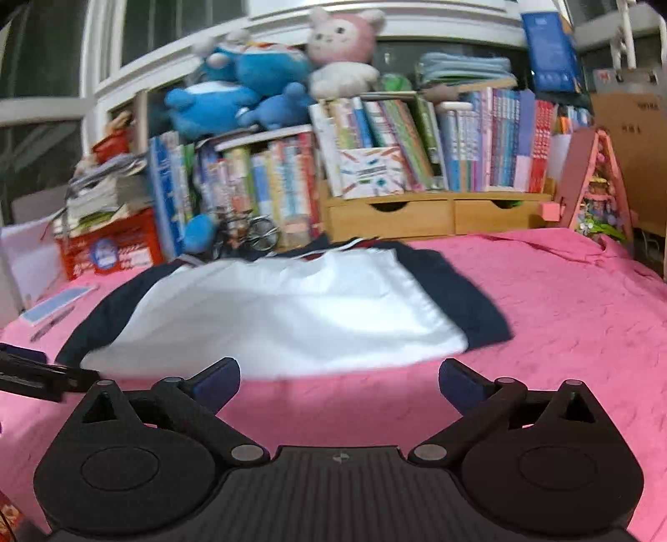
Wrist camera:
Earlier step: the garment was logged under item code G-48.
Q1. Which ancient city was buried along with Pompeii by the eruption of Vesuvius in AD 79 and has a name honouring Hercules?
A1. Herculaneum

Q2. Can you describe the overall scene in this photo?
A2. A black two-fingered gripper faces a surface covered in pink fabric, where a white and dark garment is spread out. Behind it are rows of books, a wooden unit with drawers and a red basket. Plush toys sit on top of the books, with white-framed windows in the background.

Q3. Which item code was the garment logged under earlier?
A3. The garment was logged under item code G-48.

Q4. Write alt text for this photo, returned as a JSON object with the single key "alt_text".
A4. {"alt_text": "A black gripper in front of a pink-covered surface with a white and dark garment laid on it, and books and plush toys by the windows behind."}

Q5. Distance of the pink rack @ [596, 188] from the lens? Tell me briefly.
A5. Roughly 383 millimeters.

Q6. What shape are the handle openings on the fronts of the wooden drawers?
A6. They are half-moon shaped cut-outs, flat along the top and curved below.

